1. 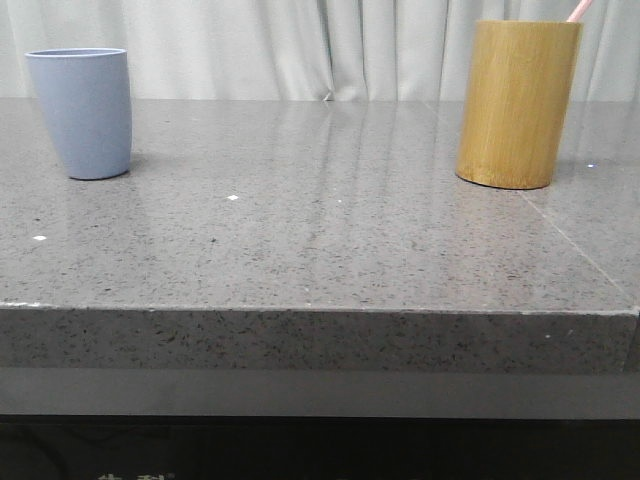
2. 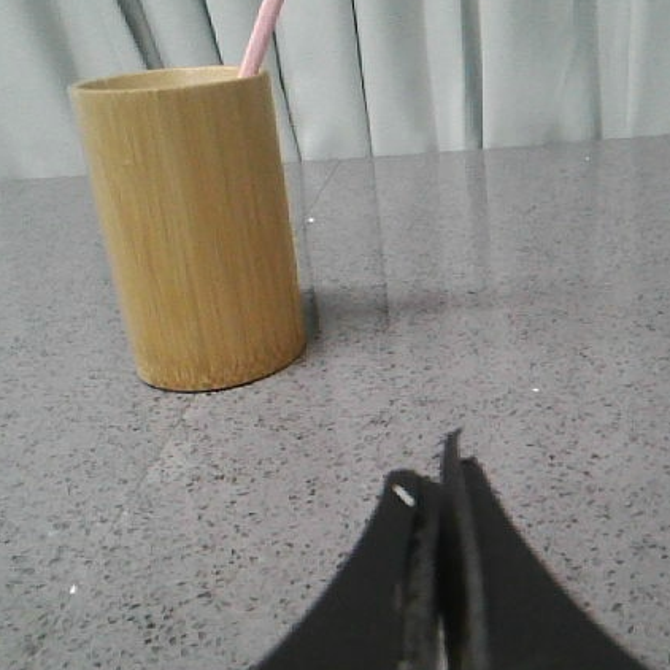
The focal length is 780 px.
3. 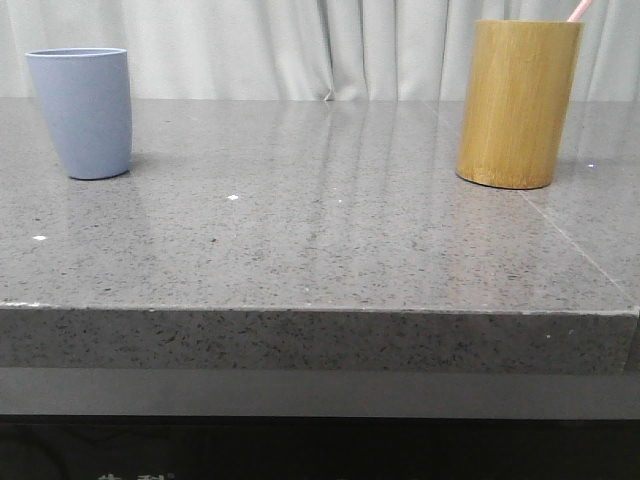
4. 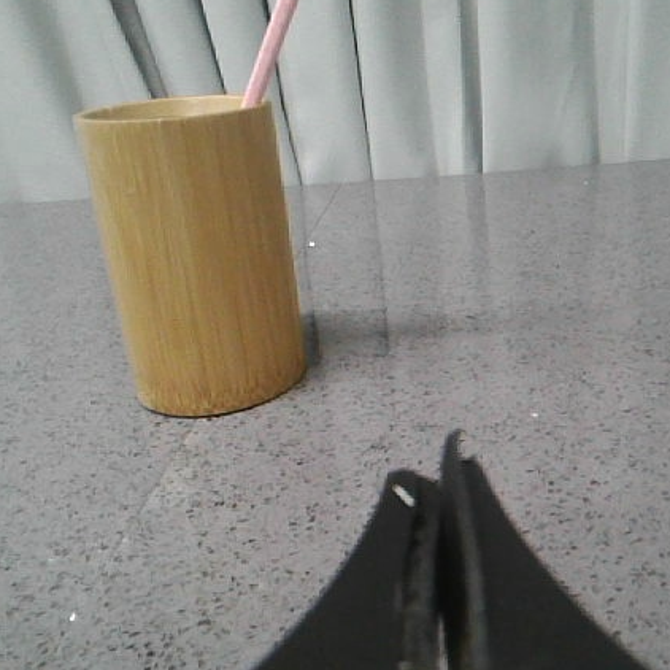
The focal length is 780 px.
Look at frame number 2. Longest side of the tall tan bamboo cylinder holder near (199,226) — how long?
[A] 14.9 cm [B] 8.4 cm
[A] 14.9 cm
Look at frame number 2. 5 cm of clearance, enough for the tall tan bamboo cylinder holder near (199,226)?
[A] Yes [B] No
[B] No
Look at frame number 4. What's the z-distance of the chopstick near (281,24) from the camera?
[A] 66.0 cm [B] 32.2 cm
[B] 32.2 cm
